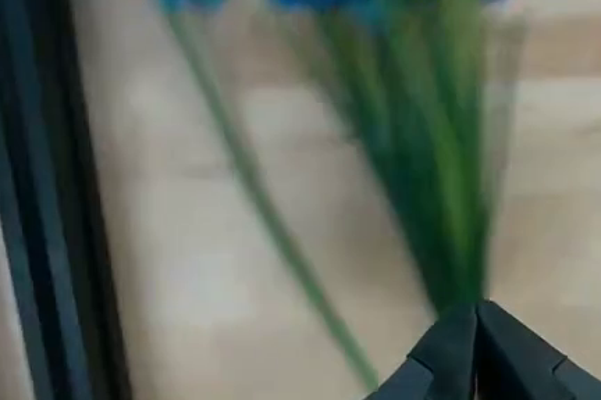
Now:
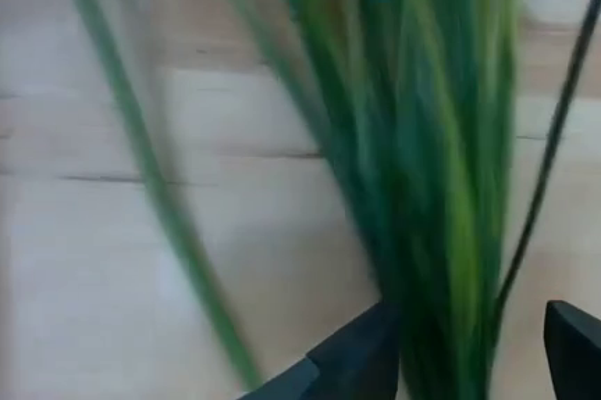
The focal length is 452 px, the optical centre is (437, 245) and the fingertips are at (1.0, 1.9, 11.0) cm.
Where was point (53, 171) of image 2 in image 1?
[174, 172]
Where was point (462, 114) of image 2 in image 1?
[445, 99]
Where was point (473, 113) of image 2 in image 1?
[452, 98]
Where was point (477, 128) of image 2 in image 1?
[456, 109]
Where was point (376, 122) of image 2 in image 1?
[391, 114]
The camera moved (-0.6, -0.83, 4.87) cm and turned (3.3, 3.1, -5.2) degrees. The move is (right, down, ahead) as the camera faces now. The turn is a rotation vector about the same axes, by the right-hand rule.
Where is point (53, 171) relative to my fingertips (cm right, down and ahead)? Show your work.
In image 1: (174, 172)
Lens distortion: small
Corrected for the turn = (174, 172) rotated by (-3.3, -3.1, 5.2) degrees = (150, 171)
Shift in x = 150 − 53 = 97 px
Pixels from centre = 150 − 437 = -287 px
Depth = (focal length × move right − pixels from centre × move ahead) ÷ shift = (452 × (-0.6) − (-287) × 4.87) ÷ 97 = (-271.2 − (-1397.69)) ÷ 97 = 1126.49 ÷ 97 = 11.6 cm
Right of the camera = (x − centre x) × depth ÷ focal length = (53 − 437) × 11.6 ÷ 452 = -9.9 cm
Down from the camera = (y − centre y) × depth ÷ focal length = (171 − 245) × 11.6 ÷ 452 = -1.9 cm
Offset = (right, down, depth) − fingertips = (-9.9, -1.9, 11.6) − (1.0, 1.9, 11.0) = (-10.9, -3.8, 0.6) cm
If I closed now, would that point be between the fingertips? no
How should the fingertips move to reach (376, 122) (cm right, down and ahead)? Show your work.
In image 1: (391, 114)
Lens distortion: small
Corrected for the turn = (391, 114) rotated by (-3.3, -3.1, 5.2) degrees = (378, 136)
Shift in y = 136 − 122 = 14 px
Pixels from centre = 136 − 245 = -109 px
Depth = (focal length × move down − pixels from centre × move ahead) ÷ shift = (452 × (-0.83) − (-109) × 4.87) ÷ 14 = (-375.16 − (-530.83)) ÷ 14 = 155.67 ÷ 14 = 11.1 cm
Right of the camera = (x − centre x) × depth ÷ focal length = (376 − 437) × 11.1 ÷ 452 = -1.5 cm
Down from the camera = (y − centre y) × depth ÷ focal length = (122 − 245) × 11.1 ÷ 452 = -3.0 cm
Offset = (right, down, depth) − fingertips = (-1.5, -3.0, 11.1) − (1.0, 1.9, 11.0) = (-2.5, -4.9, 0.1) cm
If I closed now, would that point be between the fingertips? no
